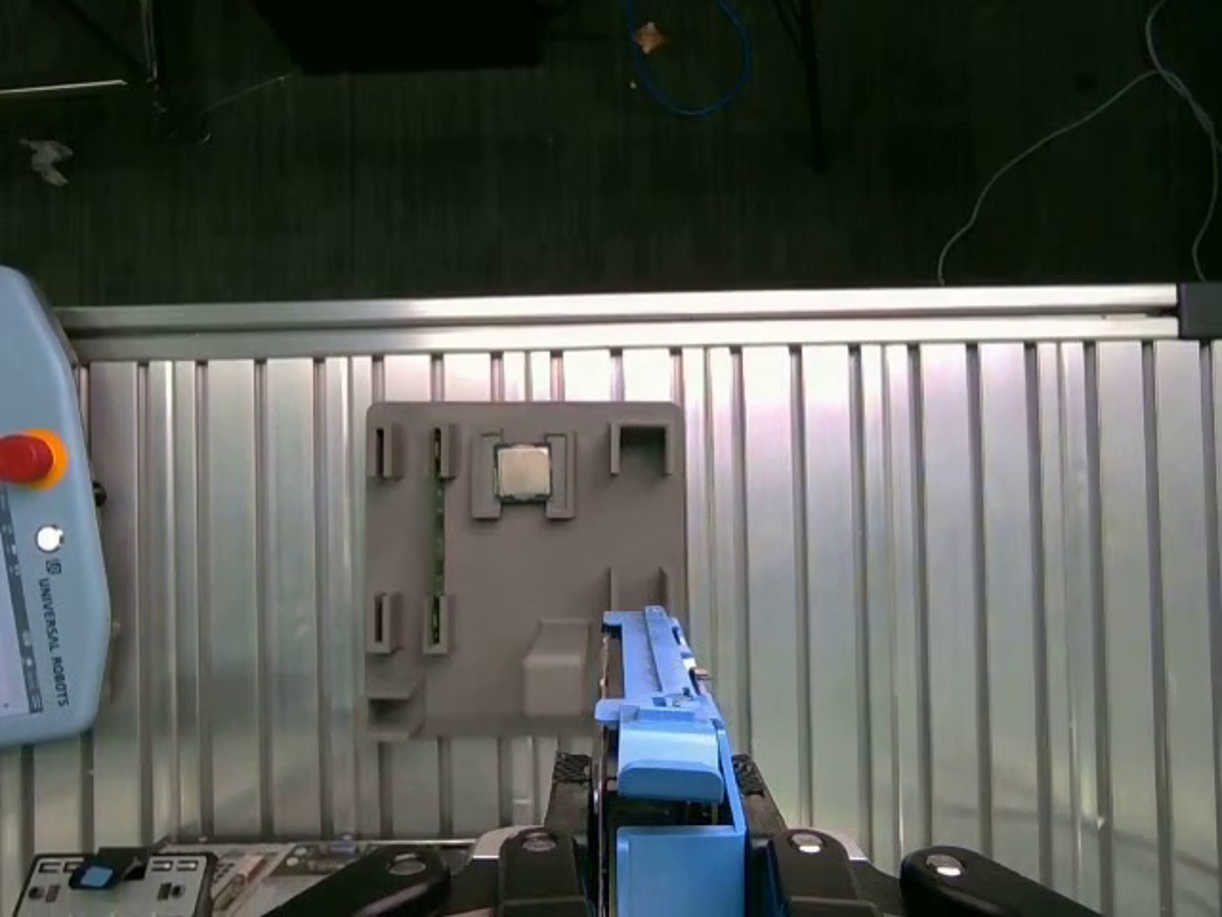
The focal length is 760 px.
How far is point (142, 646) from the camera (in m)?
0.495
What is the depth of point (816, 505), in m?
0.501
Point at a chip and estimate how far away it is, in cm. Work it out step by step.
Pixel: (524, 472)
Opposite edges: (495, 473), (550, 473)
Apparent size = 550 - 495 = 55 px
Actual size ~ 3.5 cm
Distance = focal length * actual size / apparent size = 760 * 3.5 / 55 = 48.4 cm
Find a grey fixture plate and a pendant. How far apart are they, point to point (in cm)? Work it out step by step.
Grey fixture plate: pixel (524, 574), depth ~ 48.9 cm
Pendant: pixel (29, 593), depth ~ 45.9 cm
Difference in the image plane ~ 30.2 cm
Depth difference = 48.9 - 45.9 = 3.0 cm
Distance = sqrt(difference in the image plane**2 + depth difference**2) = sqrt(30.2**2 + 3.0**2) = 30.3 cm
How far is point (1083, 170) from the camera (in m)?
1.332
